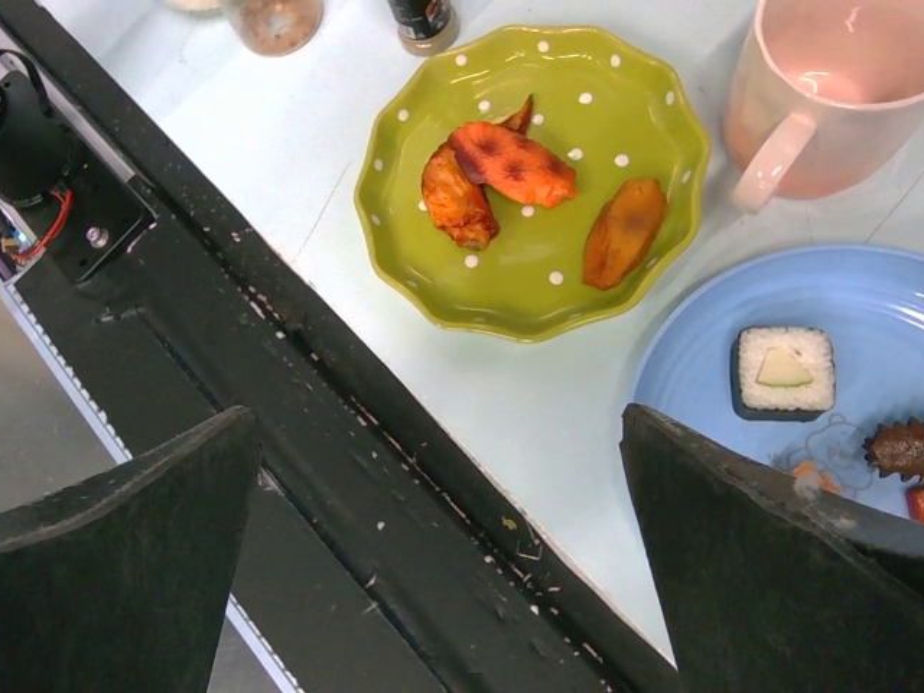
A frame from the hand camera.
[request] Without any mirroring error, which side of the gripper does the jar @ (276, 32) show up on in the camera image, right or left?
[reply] Left
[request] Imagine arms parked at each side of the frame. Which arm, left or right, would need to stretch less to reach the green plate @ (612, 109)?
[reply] Right
